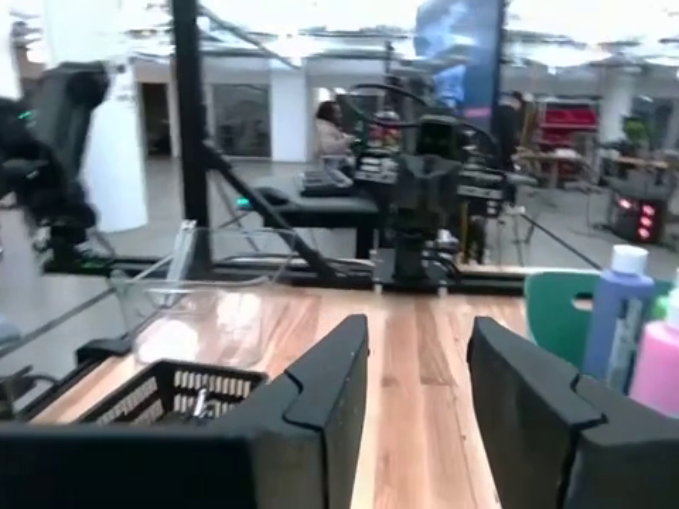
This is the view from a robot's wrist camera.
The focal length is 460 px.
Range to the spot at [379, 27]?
About 4.31 m
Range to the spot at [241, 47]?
About 4.59 m
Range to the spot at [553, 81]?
About 4.60 m
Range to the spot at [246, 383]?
About 0.42 m
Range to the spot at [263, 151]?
About 4.83 m
